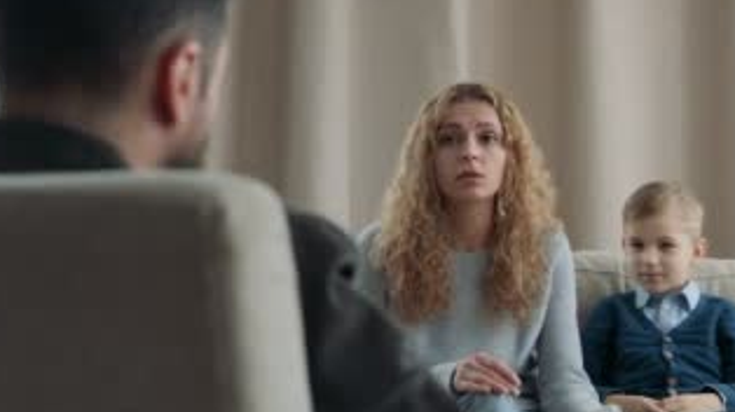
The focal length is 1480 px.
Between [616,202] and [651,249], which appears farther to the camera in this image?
[616,202]

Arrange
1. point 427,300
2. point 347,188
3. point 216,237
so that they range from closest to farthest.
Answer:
point 216,237 < point 427,300 < point 347,188

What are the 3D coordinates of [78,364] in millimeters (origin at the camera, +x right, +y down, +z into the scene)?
(-149, 82, 781)

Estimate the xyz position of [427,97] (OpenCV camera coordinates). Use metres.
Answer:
(0.15, -0.28, 3.84)

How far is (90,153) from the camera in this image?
999mm

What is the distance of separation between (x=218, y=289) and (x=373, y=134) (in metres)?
3.11

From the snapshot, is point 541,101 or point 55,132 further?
point 541,101

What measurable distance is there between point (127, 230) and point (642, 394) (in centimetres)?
255

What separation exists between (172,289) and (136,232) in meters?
0.03

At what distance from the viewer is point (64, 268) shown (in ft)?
2.54

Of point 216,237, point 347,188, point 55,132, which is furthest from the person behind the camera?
point 347,188

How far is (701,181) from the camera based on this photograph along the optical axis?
404 centimetres

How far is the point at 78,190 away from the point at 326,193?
2.94 meters

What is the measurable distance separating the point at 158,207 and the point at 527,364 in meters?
2.41

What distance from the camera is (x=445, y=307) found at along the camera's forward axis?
304 centimetres

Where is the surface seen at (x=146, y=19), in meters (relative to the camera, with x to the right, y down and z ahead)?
(-0.15, -0.13, 1.04)

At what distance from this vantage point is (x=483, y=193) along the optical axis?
3.04 metres

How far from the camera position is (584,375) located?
3001mm

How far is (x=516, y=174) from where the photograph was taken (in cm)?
309

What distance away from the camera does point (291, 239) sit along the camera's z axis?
892 millimetres

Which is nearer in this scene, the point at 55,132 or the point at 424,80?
the point at 55,132

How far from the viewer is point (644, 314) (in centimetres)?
326

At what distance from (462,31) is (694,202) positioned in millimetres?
892
